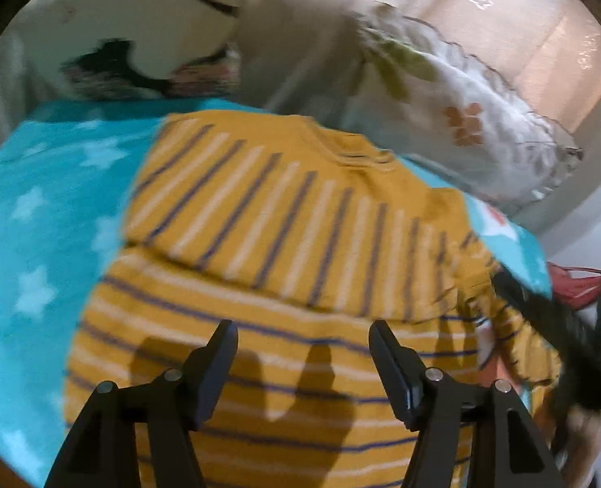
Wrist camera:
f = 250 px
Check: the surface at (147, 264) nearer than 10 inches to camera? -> yep
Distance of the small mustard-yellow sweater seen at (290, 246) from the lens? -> roughly 7.8 inches
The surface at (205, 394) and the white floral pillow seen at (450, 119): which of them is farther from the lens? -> the white floral pillow seen at (450, 119)
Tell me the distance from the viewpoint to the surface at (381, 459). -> roughly 5.4 inches
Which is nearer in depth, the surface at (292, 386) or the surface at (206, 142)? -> the surface at (292, 386)
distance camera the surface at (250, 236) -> roughly 7.6 inches
